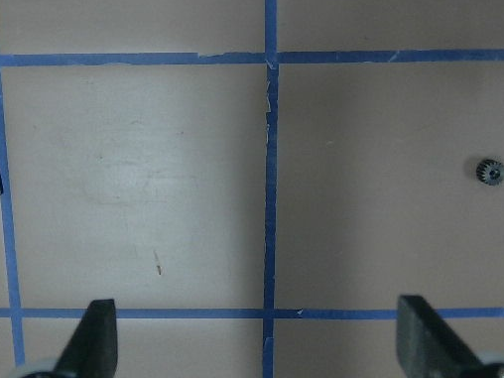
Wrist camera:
Q: Measured only along the gripper's pointing direction, how far away from the fingertips is the small black toothed bearing gear? [mm] Roughly is fine. Digits only.
A: 248
